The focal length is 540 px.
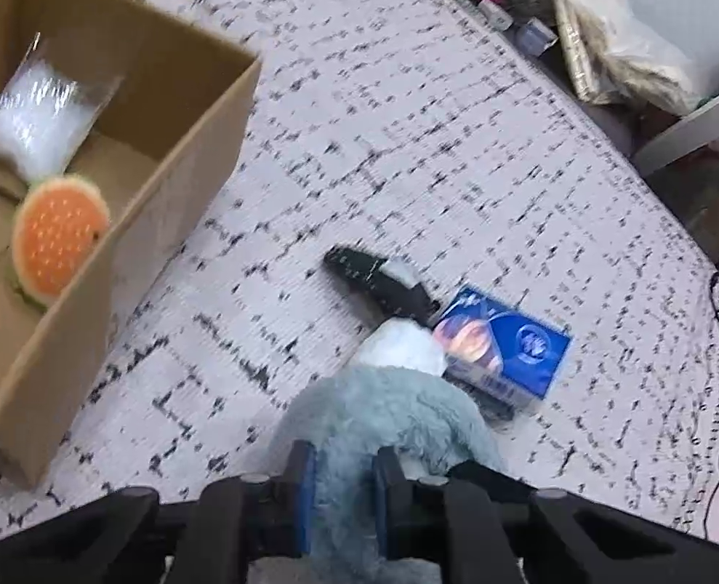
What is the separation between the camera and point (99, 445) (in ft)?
0.67

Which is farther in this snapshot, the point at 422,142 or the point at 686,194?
the point at 686,194

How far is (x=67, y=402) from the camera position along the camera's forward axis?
6.75 inches

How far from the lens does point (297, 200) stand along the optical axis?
31.5cm

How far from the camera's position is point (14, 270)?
199mm

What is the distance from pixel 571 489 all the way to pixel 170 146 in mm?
295

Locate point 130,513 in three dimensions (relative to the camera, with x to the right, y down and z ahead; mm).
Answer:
(-38, 37, 79)

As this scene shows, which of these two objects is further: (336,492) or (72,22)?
(72,22)

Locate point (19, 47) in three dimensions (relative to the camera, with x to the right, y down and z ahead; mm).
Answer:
(-189, -142, 238)

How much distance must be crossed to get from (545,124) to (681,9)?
0.61 metres

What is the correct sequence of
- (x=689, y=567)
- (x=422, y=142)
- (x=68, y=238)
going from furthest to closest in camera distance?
1. (x=422, y=142)
2. (x=68, y=238)
3. (x=689, y=567)

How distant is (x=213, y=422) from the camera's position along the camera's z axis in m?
0.23

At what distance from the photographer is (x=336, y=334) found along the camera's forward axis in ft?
0.92

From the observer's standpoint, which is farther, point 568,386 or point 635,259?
point 635,259

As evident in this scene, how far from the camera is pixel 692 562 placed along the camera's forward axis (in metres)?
0.06

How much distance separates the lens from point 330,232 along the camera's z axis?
314mm

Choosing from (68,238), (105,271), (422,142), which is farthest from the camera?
(422,142)

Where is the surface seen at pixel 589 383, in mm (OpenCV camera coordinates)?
(160, 61, 347)

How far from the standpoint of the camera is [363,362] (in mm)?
251

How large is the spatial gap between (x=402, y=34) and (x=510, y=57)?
6.11 inches

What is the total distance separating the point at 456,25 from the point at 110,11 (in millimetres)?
430

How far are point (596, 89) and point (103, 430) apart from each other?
0.77m

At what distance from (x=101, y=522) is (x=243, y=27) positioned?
1.272 ft
